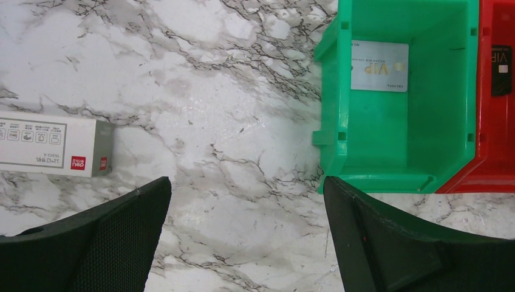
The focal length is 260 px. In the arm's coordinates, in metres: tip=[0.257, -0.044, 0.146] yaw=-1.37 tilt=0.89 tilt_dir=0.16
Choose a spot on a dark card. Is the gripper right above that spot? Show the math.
Dark card: pixel (501, 51)
Spot straight below the gripper: (244, 168)
Error right in the image: about 0.287 m
Error up in the image: about 0.130 m
Image right, in the arm's axes = (cos(yaw), sin(yaw)) = (cos(-1.37), sin(-1.37)) = (0.199, -0.980)
Image up, in the arm's axes = (-sin(yaw), cos(yaw)) = (0.980, 0.199)
Move = error right * image right + error up * image up = 0.287 * (0.199, -0.980) + 0.130 * (0.980, 0.199) = (0.185, -0.255) m
New position = tip + move = (0.257, -0.044) + (0.185, -0.255) = (0.442, -0.299) m
Distance to move = sqrt(0.185^2 + (-0.255)^2) = 0.315 m
Lined up (within 0.02 m)? 0.315 >= 0.02, so no
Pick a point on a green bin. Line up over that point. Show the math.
Green bin: pixel (394, 139)
Spot straight below the gripper: (244, 168)
Error right in the image: about 0.168 m
Error up in the image: about 0.031 m
Image right, in the arm's axes = (cos(yaw), sin(yaw)) = (cos(-1.37), sin(-1.37)) = (0.199, -0.980)
Image up, in the arm's axes = (-sin(yaw), cos(yaw)) = (0.980, 0.199)
Move = error right * image right + error up * image up = 0.168 * (0.199, -0.980) + 0.031 * (0.980, 0.199) = (0.064, -0.158) m
New position = tip + move = (0.257, -0.044) + (0.064, -0.158) = (0.321, -0.202) m
Distance to move = sqrt(0.064^2 + (-0.158)^2) = 0.170 m
Lined up before moving (within 0.02 m)? 0.170 >= 0.02, so no
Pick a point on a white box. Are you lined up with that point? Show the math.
White box: pixel (52, 145)
Spot straight below the gripper: (244, 168)
Error right in the image: about -0.176 m
Error up in the image: about 0.023 m
Image right, in the arm's axes = (cos(yaw), sin(yaw)) = (cos(-1.37), sin(-1.37)) = (0.199, -0.980)
Image up, in the arm's axes = (-sin(yaw), cos(yaw)) = (0.980, 0.199)
Move = error right * image right + error up * image up = -0.176 * (0.199, -0.980) + 0.023 * (0.980, 0.199) = (-0.012, 0.177) m
New position = tip + move = (0.257, -0.044) + (-0.012, 0.177) = (0.245, 0.133) m
Distance to move = sqrt((-0.012)^2 + 0.177^2) = 0.177 m
Lined up (within 0.02 m)? 0.177 >= 0.02, so no
